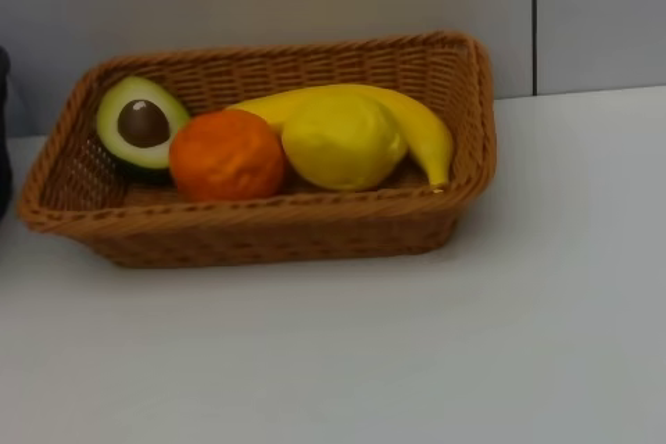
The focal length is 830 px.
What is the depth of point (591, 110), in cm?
65.4
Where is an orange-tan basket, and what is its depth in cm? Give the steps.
Position in the image: (279, 229)
Edge pixels: (29, 173), (495, 138)
Span in the image = √((495 − 29)² + (173 − 138)²) = 467 px
Real span ≈ 29.7 cm
Depth = focal length × real span / span in the image = 830 × 29.7 / 467 = 52.8 cm
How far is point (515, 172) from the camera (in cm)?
60.9
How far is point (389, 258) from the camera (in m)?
0.556
